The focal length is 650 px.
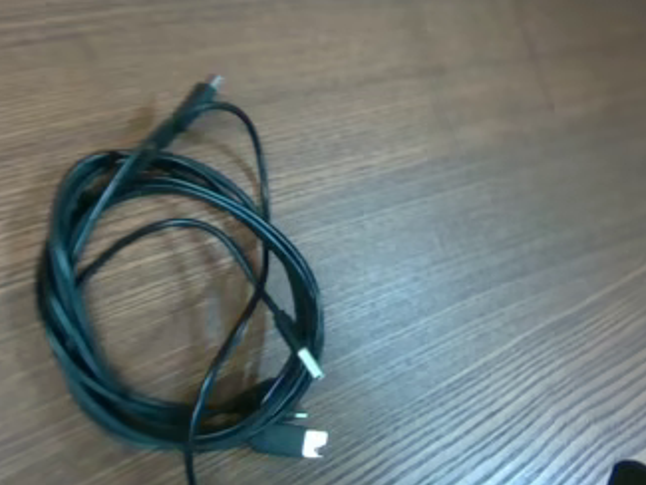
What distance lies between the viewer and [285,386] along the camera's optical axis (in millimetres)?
276

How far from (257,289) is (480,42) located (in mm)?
243

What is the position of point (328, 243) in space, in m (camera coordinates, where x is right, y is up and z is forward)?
(0.003, -0.001, 0.332)

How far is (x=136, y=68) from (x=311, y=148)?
96mm

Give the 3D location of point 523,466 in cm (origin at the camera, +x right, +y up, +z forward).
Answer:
(11.3, -12.7, 36.4)

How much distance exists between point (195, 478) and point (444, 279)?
17.8 cm

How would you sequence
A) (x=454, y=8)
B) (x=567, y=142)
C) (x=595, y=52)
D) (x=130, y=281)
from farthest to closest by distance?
(x=595, y=52) > (x=567, y=142) > (x=454, y=8) > (x=130, y=281)

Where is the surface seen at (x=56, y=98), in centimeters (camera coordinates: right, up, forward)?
(-11.5, 6.2, 27.6)

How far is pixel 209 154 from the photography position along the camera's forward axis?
0.31 meters

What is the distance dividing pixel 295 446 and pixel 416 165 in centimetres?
17.6

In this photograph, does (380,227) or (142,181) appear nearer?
(142,181)

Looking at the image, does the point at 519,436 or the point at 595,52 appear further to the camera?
the point at 595,52

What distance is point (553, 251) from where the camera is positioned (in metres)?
0.42

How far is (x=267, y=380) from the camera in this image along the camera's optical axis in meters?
0.29

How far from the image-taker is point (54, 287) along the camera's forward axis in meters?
0.24

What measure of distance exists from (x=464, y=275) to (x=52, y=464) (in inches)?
9.37

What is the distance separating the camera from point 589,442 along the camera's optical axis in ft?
1.30

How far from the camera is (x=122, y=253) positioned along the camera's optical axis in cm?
27.4

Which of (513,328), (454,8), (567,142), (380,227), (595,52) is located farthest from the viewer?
(595,52)

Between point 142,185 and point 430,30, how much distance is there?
0.22m

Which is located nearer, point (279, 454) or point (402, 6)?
point (279, 454)

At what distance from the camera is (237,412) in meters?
0.28

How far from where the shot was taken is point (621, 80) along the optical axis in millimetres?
510
